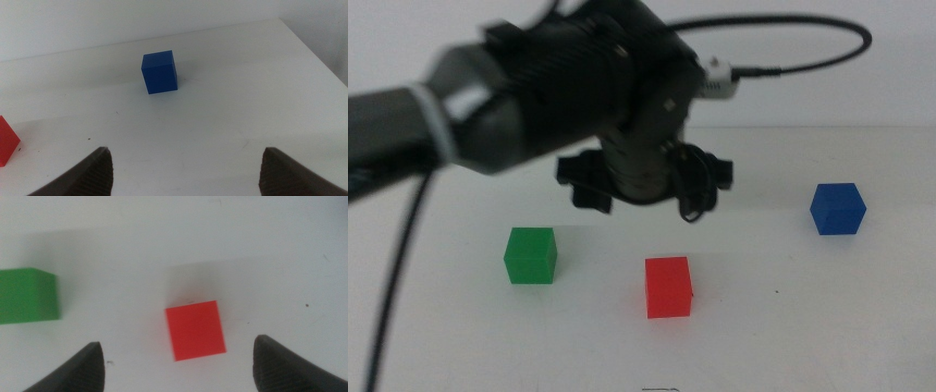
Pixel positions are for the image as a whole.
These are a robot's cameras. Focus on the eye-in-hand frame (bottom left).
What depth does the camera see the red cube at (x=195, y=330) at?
~9 in
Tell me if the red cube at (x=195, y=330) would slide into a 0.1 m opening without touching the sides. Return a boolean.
true
